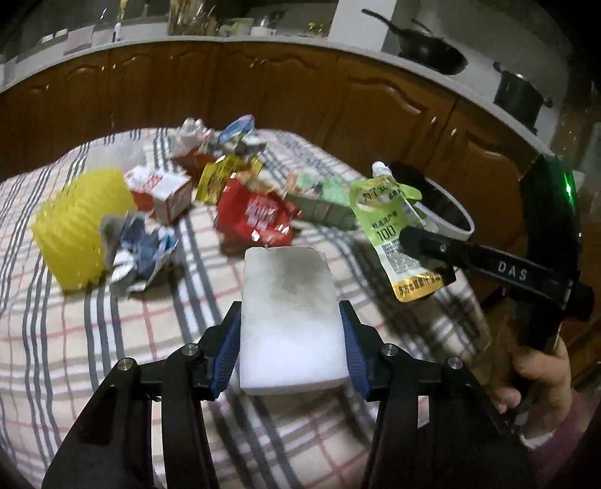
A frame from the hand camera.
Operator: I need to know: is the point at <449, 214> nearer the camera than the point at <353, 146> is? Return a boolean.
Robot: true
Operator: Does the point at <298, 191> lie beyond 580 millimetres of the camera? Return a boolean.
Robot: false
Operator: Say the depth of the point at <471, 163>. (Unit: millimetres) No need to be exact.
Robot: 490 millimetres
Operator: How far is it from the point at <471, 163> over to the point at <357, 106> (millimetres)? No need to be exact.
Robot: 430 millimetres
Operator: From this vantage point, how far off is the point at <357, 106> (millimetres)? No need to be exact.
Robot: 682 millimetres
